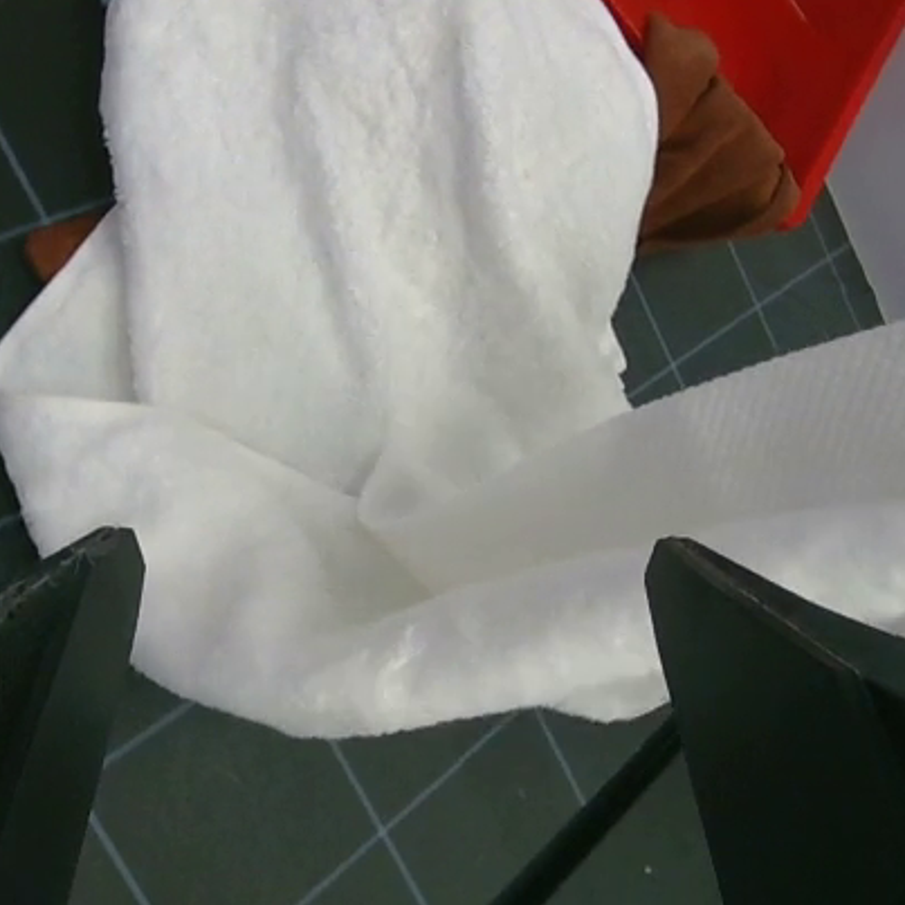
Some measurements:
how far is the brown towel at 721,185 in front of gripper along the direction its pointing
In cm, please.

35.5 cm.

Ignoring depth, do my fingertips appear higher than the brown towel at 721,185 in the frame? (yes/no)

No.

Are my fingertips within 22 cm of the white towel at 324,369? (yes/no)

No.

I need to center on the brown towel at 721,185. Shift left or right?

Right.

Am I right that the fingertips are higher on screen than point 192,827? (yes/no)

Yes.

